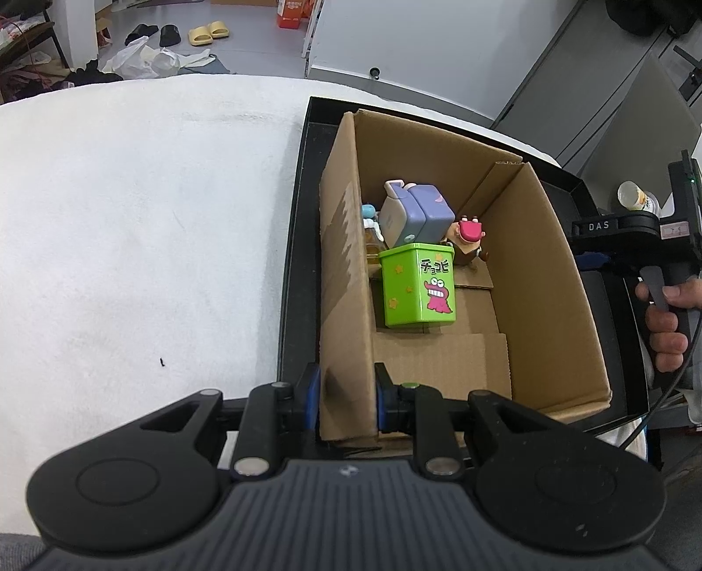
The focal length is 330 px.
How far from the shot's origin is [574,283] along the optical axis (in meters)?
0.182

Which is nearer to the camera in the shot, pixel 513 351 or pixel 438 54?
pixel 513 351

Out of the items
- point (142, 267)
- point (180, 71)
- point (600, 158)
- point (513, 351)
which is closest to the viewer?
point (142, 267)

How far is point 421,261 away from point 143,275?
198 millimetres

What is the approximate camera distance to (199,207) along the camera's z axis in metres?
0.246

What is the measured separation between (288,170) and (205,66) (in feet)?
4.101

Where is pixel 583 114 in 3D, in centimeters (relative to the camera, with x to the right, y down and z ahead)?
(86.8, -65.7, 83.1)

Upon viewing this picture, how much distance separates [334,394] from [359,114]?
0.175 meters

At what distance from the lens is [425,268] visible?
0.664 feet

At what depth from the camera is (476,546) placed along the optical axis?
0.036 m

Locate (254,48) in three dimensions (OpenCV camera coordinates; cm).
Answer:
(-45.3, -118.6, 121.6)

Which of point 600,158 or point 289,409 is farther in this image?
point 600,158

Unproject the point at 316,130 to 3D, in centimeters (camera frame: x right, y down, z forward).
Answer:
(-3.4, -18.1, 33.1)

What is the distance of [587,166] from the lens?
50.5 centimetres

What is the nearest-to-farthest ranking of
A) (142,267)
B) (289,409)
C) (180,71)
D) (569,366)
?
(289,409)
(569,366)
(142,267)
(180,71)

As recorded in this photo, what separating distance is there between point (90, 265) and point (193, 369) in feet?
0.405

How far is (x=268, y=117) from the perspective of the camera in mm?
315

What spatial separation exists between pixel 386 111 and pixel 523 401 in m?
0.323

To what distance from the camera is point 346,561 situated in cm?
3.6

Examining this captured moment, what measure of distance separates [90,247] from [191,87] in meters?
0.243

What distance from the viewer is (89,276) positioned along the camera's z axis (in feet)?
0.633

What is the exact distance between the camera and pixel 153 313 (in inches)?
7.83

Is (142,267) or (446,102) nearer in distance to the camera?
(142,267)
